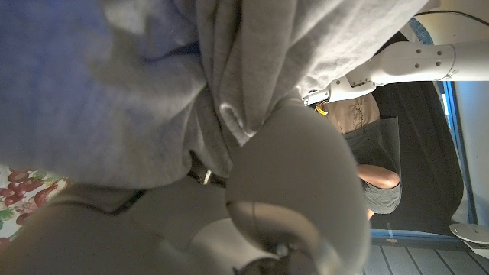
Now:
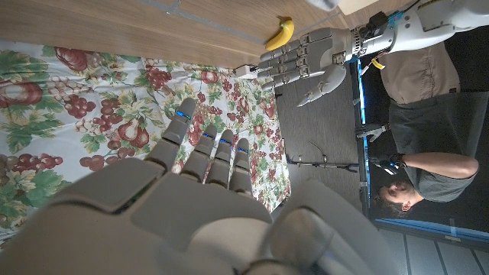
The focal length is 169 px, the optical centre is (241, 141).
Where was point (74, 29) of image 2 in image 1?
out of view
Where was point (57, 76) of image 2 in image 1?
out of view
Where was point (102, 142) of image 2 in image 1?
[7, 218]
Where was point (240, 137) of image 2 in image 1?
hidden
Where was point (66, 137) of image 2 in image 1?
out of view
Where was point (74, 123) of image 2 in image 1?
out of view
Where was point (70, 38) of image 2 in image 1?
out of view
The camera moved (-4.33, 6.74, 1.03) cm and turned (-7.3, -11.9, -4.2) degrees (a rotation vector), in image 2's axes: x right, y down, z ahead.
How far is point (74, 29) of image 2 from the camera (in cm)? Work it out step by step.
Same point in image 1: out of view, so can't triangulate
Estimated depth ≈ 37.7 cm
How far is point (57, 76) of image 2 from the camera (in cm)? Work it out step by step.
Same point in image 1: out of view, so can't triangulate
Estimated depth ≈ 42.5 cm
